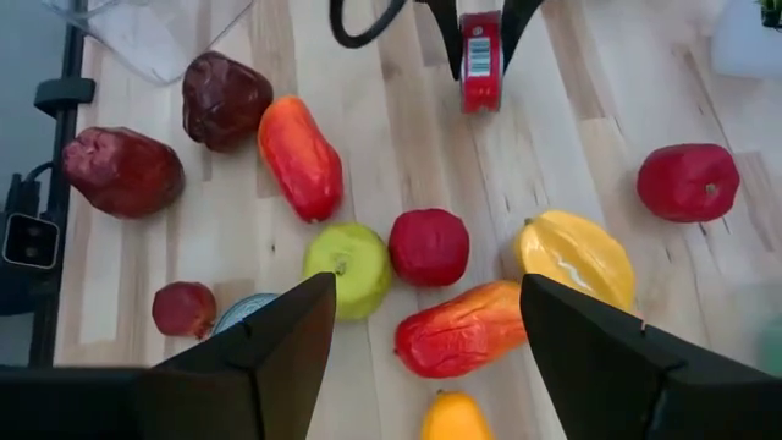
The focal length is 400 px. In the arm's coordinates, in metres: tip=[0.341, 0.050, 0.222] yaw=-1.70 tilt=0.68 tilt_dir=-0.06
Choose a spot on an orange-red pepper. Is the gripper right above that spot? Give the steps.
Orange-red pepper: at (462, 326)
Spot straight below the gripper: (421, 328)
Offset right in the image: about 0.029 m
Offset up in the image: about 0.001 m
Image right, in the arm's axes = (cos(yaw), sin(yaw)) = (cos(-1.70), sin(-1.70)) = (-0.129, -0.992)
Image up, in the arm's axes = (-sin(yaw), cos(yaw)) = (0.992, -0.129)
Move = offset right * image right + offset up * image up = 0.029 * (-0.129, -0.992) + 0.001 * (0.992, -0.129) = (-0.003, -0.029) m
Goal = tip + move = (0.341, 0.050) + (-0.003, -0.029) = (0.338, 0.021) m
Distance to move = sqrt((-0.003)^2 + (-0.029)^2) = 0.029 m
Lined up (within 0.02 m)? 0.029 >= 0.02, so no
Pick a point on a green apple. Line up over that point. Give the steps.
Green apple: at (346, 269)
Spot straight below the gripper: (421, 328)
Offset right in the image: about -0.053 m
Offset up in the image: about 0.041 m
Image right, in the arm's axes = (cos(yaw), sin(yaw)) = (cos(-1.70), sin(-1.70)) = (-0.129, -0.992)
Image up, in the arm's axes = (-sin(yaw), cos(yaw)) = (0.992, -0.129)
Move = offset right * image right + offset up * image up = -0.053 * (-0.129, -0.992) + 0.041 * (0.992, -0.129) = (0.048, 0.047) m
Goal = tip + move = (0.341, 0.050) + (0.048, 0.047) = (0.389, 0.097) m
Distance to move = sqrt(0.048^2 + 0.047^2) = 0.067 m
Already lined up (within 0.02 m)? 0.067 >= 0.02, so no
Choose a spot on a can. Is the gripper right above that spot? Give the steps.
Can: at (480, 60)
Spot straight below the gripper: (421, 328)
Offset right in the image: about 0.050 m
Offset up in the image: about 0.200 m
Image right, in the arm's axes = (cos(yaw), sin(yaw)) = (cos(-1.70), sin(-1.70)) = (-0.129, -0.992)
Image up, in the arm's axes = (-sin(yaw), cos(yaw)) = (0.992, -0.129)
Move = offset right * image right + offset up * image up = 0.050 * (-0.129, -0.992) + 0.200 * (0.992, -0.129) = (0.192, -0.075) m
Goal = tip + move = (0.341, 0.050) + (0.192, -0.075) = (0.533, -0.025) m
Distance to move = sqrt(0.192^2 + (-0.075)^2) = 0.206 m
Lined up (within 0.02 m)? 0.206 >= 0.02, so no
